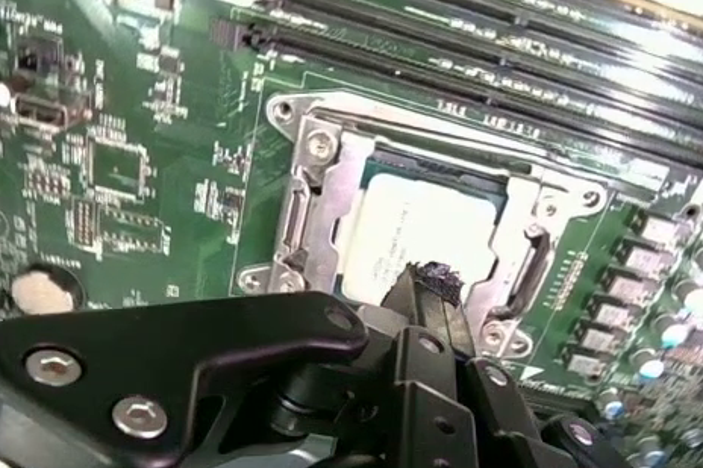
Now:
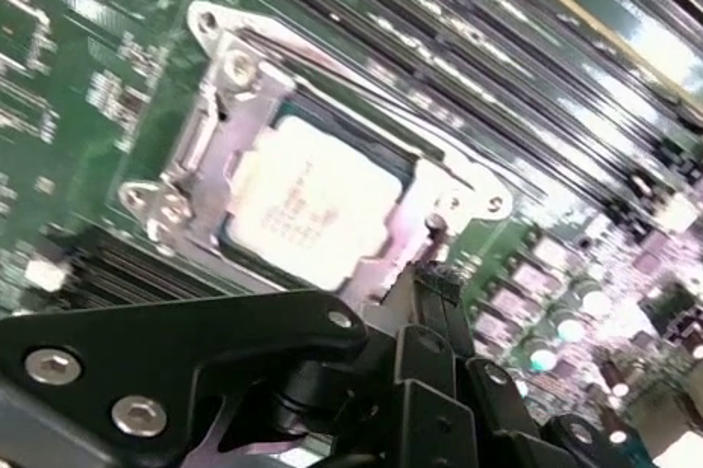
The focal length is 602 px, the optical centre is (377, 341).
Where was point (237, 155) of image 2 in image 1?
[337, 222]
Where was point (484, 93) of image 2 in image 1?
[555, 98]
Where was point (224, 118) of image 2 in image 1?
[318, 192]
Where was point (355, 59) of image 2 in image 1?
[426, 104]
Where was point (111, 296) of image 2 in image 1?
hidden
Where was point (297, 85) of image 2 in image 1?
[377, 144]
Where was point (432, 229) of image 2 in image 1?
[533, 238]
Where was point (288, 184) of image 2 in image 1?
[389, 235]
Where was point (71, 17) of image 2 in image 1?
[165, 142]
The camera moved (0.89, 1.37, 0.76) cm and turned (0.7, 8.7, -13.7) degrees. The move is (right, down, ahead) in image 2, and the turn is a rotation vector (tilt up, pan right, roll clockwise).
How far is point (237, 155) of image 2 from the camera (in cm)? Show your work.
Match in image 1: (337, 222)
Lens distortion: small
With the camera's turn undone = (337, 222) rotated by (-0.7, -8.7, 13.7) degrees = (274, 210)
Parallax in y = 210 − 155 = 55 px
Pixels from centre = 210 − 341 = -131 px
Depth = (focal length × move down − pixels from centre × move ahead) / parallax = (602 × 1.37 − (-131) × 0.76) / 55 = (824.74 − (-99.56)) / 55 = 924.3 / 55 = 16.8 cm
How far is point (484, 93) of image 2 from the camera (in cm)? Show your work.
Match in image 1: (555, 98)
Lens distortion: small
With the camera's turn undone = (555, 98) rotated by (-0.7, -8.7, 13.7) degrees = (508, 152)
Parallax in y = 152 − 93 = 59 px
Pixels from centre = 152 − 341 = -189 px
Depth = (focal length × move down − pixels from centre × move ahead) / parallax = (602 × 1.37 − (-189) × 0.76) / 59 = (824.74 − (-143.64)) / 59 = 968.38 / 59 = 16.4 cm
